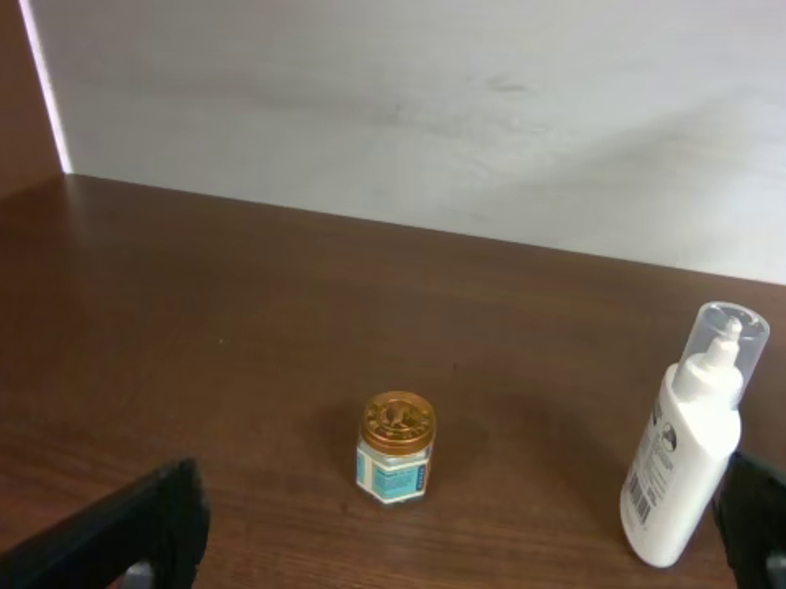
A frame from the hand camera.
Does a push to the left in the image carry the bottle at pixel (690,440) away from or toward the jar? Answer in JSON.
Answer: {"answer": "toward"}
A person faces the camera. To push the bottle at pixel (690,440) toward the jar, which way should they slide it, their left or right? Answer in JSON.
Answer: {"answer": "right"}
